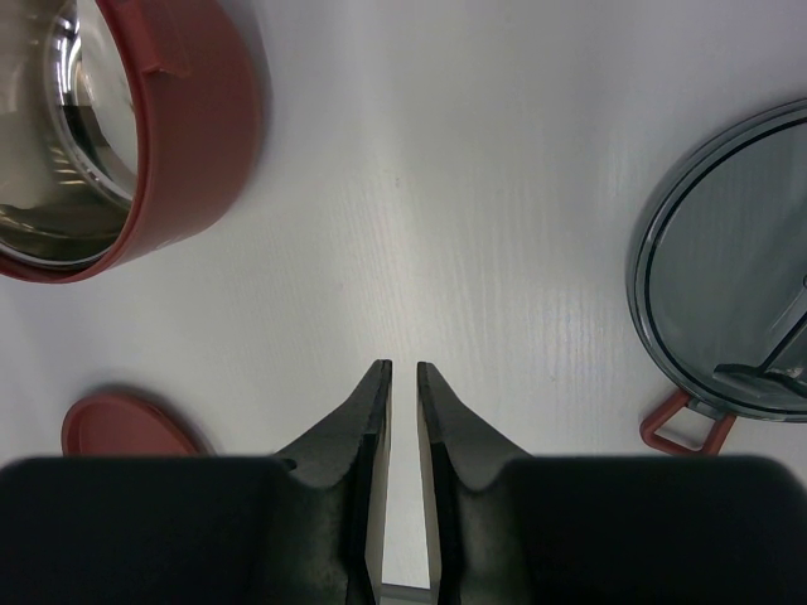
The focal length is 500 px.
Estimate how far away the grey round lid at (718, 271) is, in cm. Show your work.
True size ≈ 12.4 cm
Edges: (718, 138), (718, 407)
Size in pixels = 407 - 138 = 269 px
Distance from the camera = focal length · true size / size in pixels = 500 · 12.4 / 269 = 23.0 cm
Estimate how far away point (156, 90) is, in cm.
17.3
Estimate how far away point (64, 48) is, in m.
0.267
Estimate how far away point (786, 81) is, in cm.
19.4
